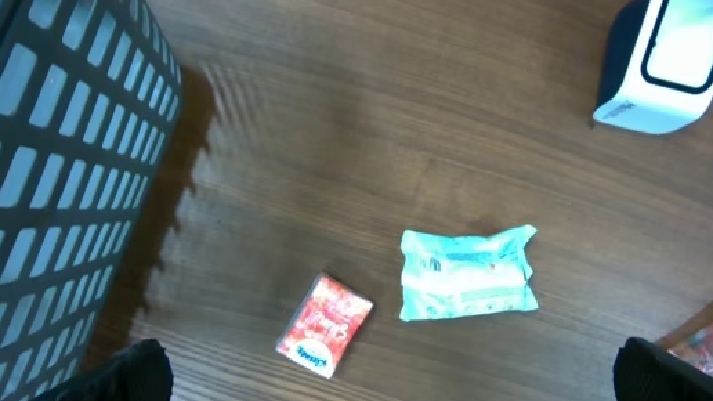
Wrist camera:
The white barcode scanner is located 42 centimetres from the end effector's fingertips.
